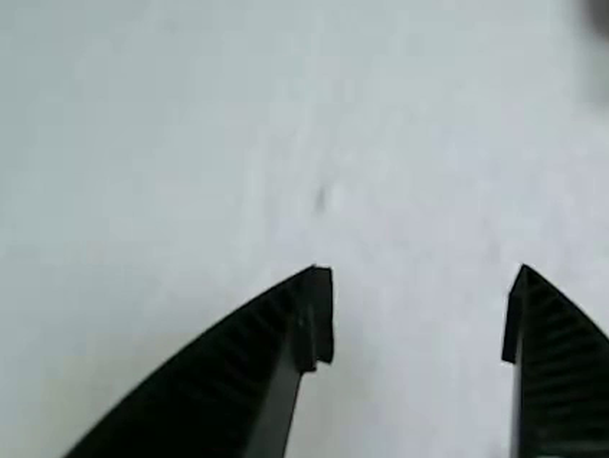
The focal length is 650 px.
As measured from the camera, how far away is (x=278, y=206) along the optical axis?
0.780ft

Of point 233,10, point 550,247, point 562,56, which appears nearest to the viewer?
point 550,247

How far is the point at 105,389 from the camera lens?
0.707 feet

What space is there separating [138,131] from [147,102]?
0.017 m

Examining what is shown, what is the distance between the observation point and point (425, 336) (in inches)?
7.72

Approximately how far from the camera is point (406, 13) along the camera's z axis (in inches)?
11.13

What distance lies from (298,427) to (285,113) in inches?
4.98

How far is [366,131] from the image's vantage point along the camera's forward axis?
0.247m

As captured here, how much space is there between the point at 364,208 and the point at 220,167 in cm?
6.2

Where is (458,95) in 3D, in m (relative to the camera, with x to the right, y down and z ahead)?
(0.060, -0.052, 0.247)

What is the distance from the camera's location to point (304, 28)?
0.293 m

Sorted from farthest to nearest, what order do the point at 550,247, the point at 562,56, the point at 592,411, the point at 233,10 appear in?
1. the point at 233,10
2. the point at 562,56
3. the point at 550,247
4. the point at 592,411

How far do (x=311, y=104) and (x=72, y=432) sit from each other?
0.144 metres

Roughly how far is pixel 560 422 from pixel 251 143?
0.190 meters

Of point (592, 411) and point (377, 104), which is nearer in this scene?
point (592, 411)

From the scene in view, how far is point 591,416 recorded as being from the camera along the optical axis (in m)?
0.088

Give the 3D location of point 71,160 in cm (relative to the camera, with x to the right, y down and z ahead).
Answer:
(-9.6, -2.9, 27.9)

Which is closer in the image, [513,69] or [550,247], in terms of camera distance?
[550,247]

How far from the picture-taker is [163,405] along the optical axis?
0.097 metres

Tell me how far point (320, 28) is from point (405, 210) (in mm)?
112

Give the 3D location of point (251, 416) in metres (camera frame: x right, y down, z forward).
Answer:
(-0.007, 0.027, 0.095)

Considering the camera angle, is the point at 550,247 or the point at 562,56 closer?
the point at 550,247

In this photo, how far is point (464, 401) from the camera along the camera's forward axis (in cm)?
18.3
